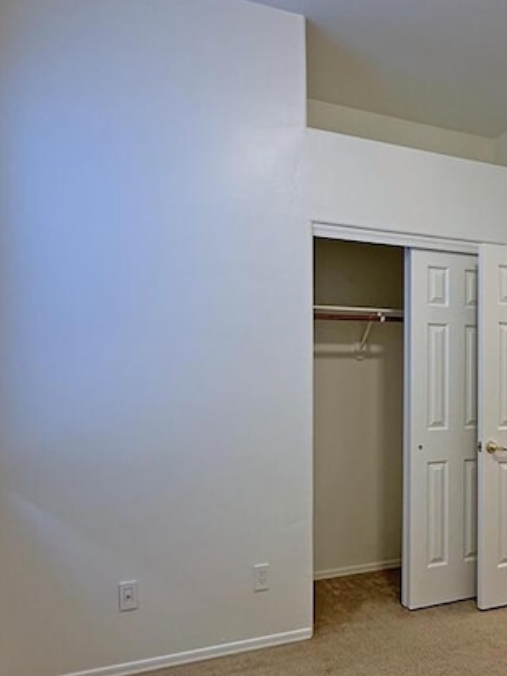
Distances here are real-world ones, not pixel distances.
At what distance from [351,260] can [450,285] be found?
80 cm

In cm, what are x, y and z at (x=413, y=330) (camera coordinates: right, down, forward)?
(89, -3, 316)

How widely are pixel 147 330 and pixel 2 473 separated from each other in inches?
31.9

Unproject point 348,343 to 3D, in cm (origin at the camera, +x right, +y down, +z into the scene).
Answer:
(64, 5, 381)

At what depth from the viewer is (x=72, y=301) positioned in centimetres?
261

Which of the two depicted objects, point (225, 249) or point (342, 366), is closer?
point (225, 249)

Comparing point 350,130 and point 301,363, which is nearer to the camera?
point 301,363

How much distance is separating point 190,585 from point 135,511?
0.43m

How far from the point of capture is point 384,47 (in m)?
3.21

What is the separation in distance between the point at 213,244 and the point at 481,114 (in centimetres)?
227

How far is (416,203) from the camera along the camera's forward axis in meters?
3.11

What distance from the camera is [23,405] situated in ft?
8.31

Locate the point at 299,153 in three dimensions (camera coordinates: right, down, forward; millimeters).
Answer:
(249, -878, 2943)

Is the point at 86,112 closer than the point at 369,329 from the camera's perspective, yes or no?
Yes

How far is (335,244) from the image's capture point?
3.84 meters

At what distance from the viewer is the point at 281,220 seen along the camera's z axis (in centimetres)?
290

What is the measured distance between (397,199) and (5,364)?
200 cm

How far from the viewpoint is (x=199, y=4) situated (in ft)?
9.45

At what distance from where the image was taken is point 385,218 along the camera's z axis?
3.06 meters

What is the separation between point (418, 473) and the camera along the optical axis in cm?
312

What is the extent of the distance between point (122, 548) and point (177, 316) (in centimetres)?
104
